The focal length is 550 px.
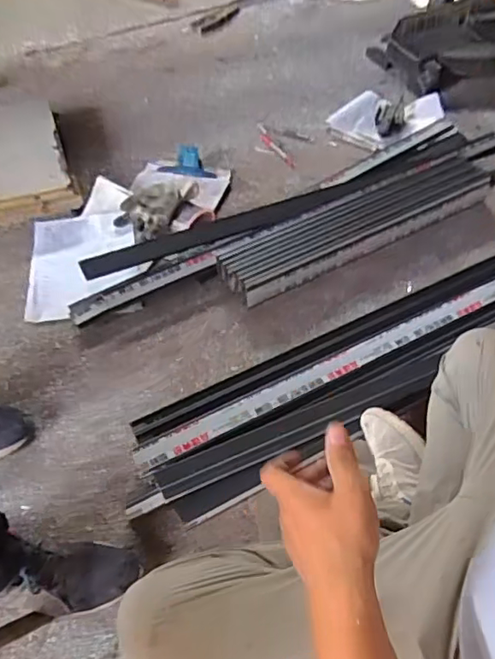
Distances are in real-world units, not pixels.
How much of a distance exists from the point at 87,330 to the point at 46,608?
53.9 centimetres

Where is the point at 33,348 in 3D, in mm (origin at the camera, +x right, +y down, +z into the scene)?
(-398, 54, 1112)

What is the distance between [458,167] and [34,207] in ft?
3.184

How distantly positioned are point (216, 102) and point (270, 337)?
2.715 feet

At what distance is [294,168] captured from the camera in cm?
148.9

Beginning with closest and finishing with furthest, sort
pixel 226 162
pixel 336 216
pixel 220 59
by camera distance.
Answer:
pixel 336 216 < pixel 226 162 < pixel 220 59

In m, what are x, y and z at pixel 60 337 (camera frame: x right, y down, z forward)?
(-0.352, 0.033, 1.123)

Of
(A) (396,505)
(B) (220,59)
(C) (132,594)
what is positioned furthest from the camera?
(B) (220,59)

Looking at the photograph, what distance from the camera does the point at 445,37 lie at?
1.704 m

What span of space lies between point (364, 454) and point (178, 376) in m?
0.374

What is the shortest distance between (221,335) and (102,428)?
0.956ft

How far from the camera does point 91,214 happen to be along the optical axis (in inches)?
52.66

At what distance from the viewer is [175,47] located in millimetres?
1818

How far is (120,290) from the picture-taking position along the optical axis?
3.739 feet

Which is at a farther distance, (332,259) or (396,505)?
(332,259)

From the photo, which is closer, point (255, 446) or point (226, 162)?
point (255, 446)

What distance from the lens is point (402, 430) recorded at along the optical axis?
2.737 feet

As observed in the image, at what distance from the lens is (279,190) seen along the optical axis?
1.415 m

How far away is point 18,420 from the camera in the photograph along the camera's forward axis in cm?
97.1

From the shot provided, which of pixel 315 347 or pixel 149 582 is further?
pixel 315 347

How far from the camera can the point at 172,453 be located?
34.32 inches

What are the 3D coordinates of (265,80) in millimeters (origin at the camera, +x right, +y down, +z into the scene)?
(65, -670, 1773)

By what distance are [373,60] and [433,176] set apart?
653 millimetres
